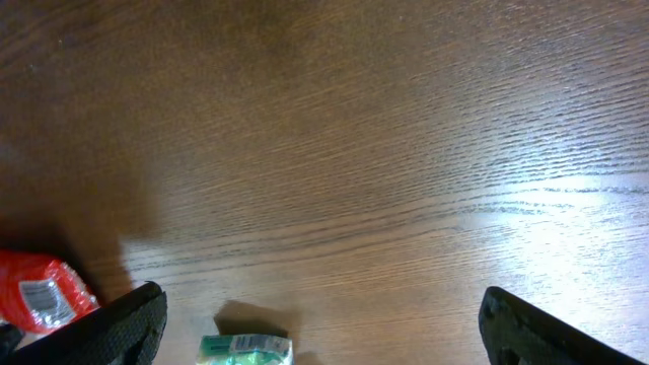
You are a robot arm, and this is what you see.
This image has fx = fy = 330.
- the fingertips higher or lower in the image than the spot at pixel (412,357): higher
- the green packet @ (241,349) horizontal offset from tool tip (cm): left by 6
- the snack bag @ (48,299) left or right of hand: left
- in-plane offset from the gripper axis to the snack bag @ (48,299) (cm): left by 21, down by 11
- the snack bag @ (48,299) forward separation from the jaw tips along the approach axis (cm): 11
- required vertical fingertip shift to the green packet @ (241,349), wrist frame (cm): down by 15
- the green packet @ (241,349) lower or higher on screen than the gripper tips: lower
